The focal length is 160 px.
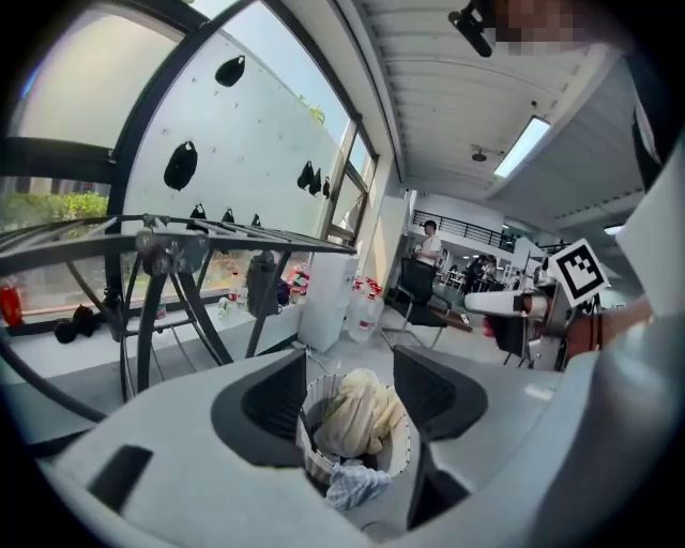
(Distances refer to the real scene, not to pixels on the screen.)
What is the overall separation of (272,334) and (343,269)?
681 mm

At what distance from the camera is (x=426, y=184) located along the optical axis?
309.4 centimetres

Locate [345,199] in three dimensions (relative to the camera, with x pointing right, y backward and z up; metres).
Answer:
(-0.028, -2.108, 0.969)

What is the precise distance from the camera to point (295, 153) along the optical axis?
3.664 ft

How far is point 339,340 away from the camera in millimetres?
1499

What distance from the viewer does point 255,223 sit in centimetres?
103.8

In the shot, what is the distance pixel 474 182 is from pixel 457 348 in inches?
120.49

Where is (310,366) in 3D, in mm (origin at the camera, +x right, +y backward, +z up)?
(-270, -1079, -719)

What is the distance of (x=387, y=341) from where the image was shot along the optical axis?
1.641 meters

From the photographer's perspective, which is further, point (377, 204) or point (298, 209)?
point (377, 204)

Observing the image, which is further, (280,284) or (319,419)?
(280,284)

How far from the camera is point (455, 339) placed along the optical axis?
79.34 inches

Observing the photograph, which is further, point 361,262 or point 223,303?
point 361,262

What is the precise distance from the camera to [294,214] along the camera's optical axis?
1369mm

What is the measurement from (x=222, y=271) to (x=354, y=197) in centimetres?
204.8

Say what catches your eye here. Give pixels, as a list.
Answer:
- basket (311, 453)

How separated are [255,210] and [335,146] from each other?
3.900 feet

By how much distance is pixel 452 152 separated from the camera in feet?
6.471
